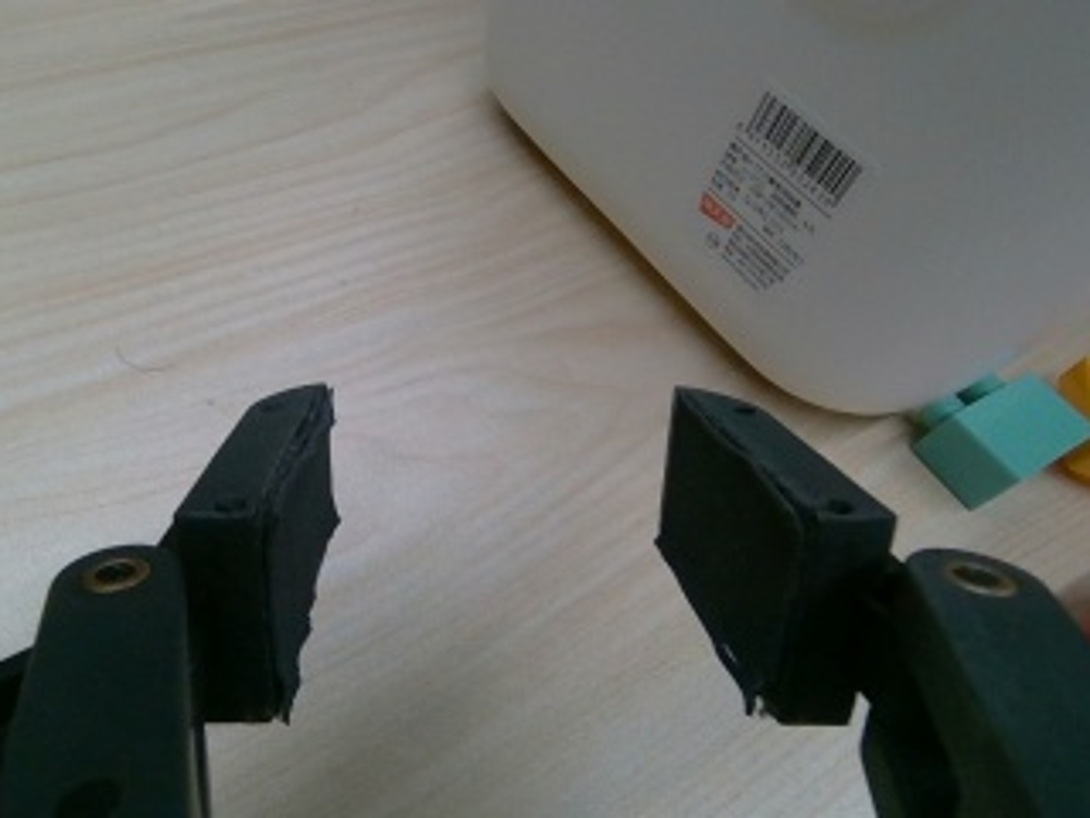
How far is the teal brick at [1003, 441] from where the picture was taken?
16.4 cm.

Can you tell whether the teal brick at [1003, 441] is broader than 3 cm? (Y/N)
N.

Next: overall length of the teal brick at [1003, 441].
3.5 cm.

